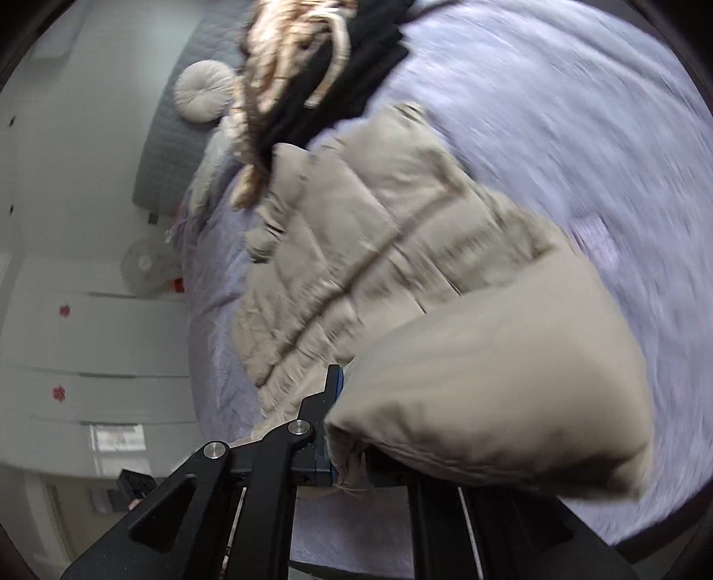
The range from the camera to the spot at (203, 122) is 105.2 cm.
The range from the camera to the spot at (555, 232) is 16.3 cm.
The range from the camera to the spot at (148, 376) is 153.0 cm.
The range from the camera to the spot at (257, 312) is 46.9 cm.
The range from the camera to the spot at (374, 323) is 28.2 cm.
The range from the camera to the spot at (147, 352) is 160.6 cm.
